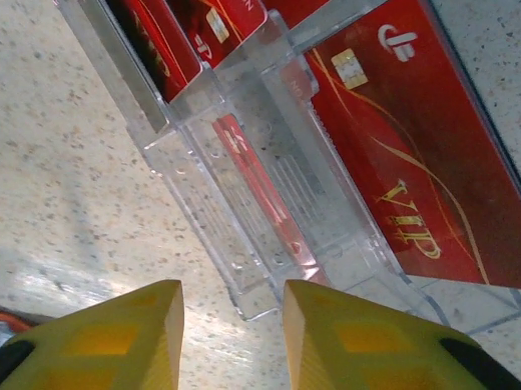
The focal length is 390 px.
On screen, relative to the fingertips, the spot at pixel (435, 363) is lower.
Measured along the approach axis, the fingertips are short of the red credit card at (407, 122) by 34mm.
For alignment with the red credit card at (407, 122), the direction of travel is right.
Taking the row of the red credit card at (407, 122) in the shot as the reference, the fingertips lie below it.
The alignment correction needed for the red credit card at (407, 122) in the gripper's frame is 49mm to the right and 32mm up.
